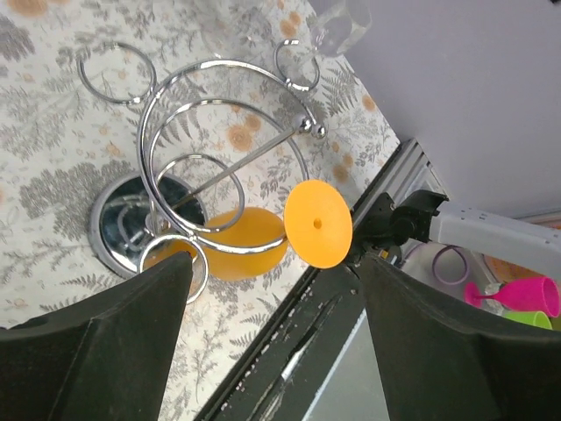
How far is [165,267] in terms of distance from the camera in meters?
0.121

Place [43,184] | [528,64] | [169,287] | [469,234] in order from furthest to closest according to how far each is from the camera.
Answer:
[528,64] → [469,234] → [43,184] → [169,287]

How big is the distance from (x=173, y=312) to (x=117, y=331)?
4.2cm

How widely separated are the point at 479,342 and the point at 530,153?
2.738ft

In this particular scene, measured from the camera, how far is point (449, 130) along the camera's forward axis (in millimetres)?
789

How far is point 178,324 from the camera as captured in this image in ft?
0.431

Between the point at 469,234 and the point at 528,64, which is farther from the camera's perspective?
the point at 528,64

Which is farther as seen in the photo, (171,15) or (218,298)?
(171,15)

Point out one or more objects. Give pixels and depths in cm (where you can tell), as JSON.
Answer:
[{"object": "orange glass", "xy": [318, 223]}, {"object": "rack", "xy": [118, 219], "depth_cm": 40.7}]

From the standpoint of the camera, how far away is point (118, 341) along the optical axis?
8.3 cm

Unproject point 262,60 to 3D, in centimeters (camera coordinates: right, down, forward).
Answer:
(-3.7, -28.0, 61.7)

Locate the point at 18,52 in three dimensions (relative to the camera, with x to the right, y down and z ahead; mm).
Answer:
(-313, -194, 401)

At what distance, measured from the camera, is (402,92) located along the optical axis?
31.30 inches

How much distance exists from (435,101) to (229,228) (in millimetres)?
648

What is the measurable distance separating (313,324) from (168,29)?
52.0 cm

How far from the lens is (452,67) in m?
0.701

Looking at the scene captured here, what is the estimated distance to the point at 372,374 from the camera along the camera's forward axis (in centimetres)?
61.1

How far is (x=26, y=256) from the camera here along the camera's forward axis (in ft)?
1.197
